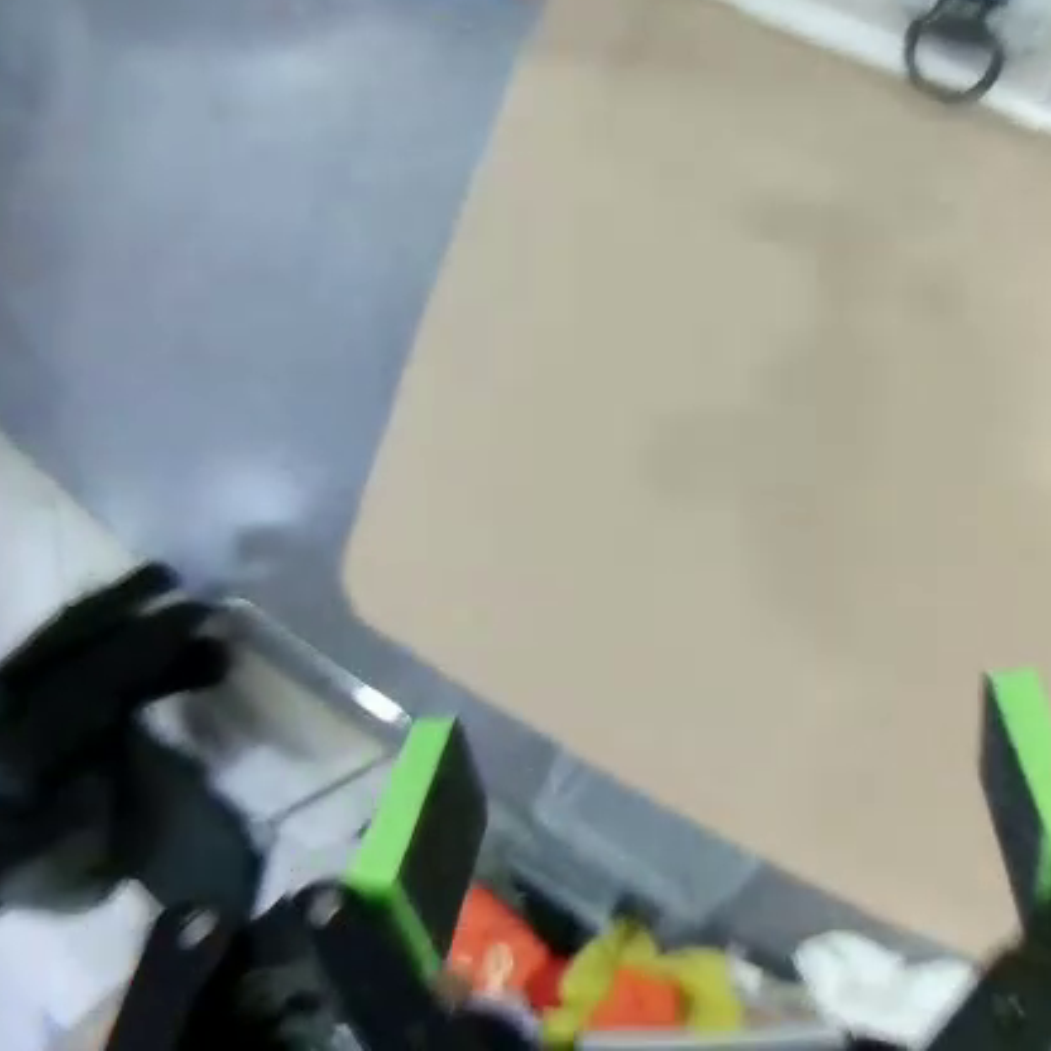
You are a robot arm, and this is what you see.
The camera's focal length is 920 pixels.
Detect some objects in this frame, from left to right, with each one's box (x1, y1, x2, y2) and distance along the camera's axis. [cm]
orange toy: [445, 887, 553, 995], 145.5 cm
clear plastic bin: [533, 758, 760, 930], 155.0 cm
yellow cloth: [543, 920, 745, 1046], 137.0 cm
orange toy: [586, 968, 685, 1031], 137.8 cm

